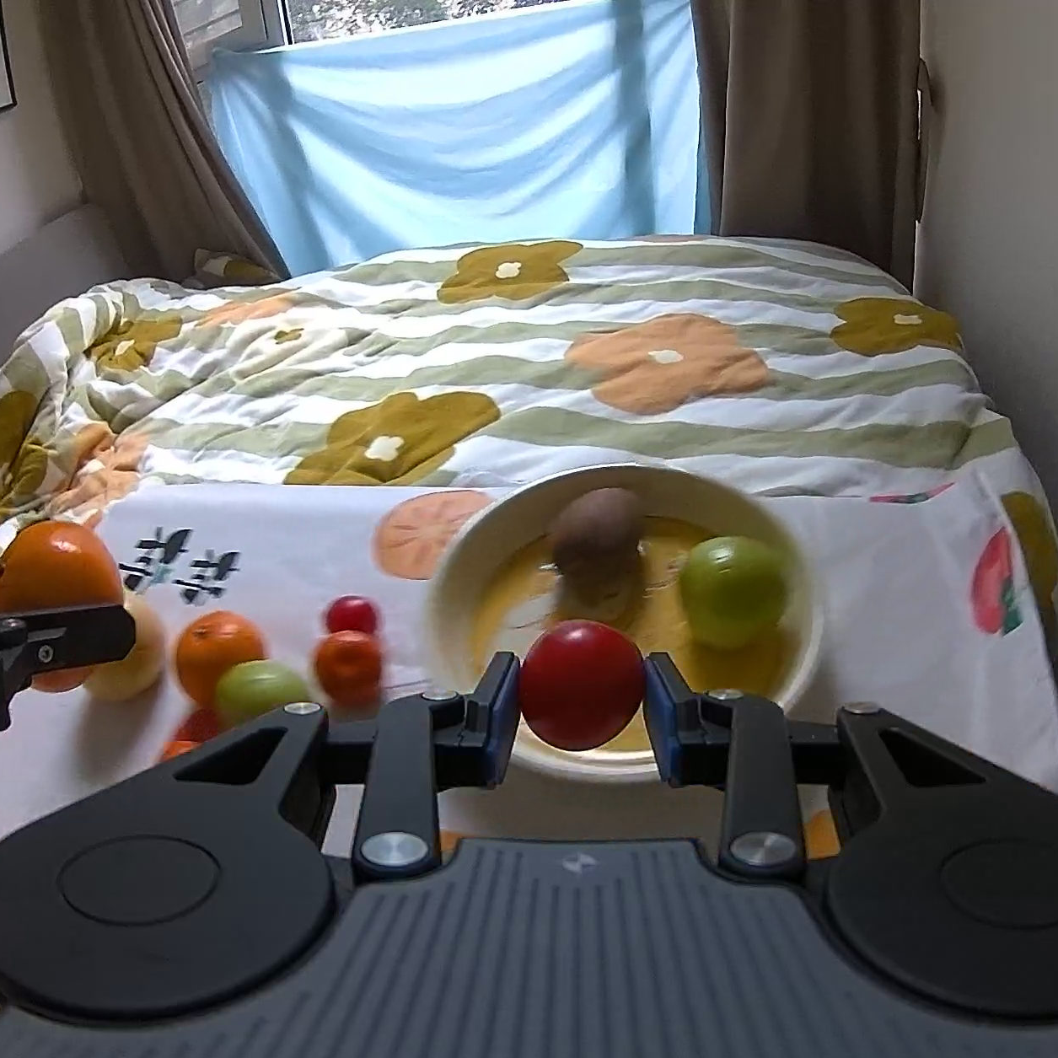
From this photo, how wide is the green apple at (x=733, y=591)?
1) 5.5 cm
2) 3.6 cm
1)
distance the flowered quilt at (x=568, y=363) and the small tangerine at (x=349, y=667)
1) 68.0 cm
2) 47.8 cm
1)
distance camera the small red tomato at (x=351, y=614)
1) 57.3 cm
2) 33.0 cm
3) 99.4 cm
2)
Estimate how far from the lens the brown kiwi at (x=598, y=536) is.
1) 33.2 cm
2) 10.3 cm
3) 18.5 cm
1)
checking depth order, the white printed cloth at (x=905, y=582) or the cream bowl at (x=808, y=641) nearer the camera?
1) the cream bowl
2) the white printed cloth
1)
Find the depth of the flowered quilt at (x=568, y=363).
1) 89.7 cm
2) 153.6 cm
1)
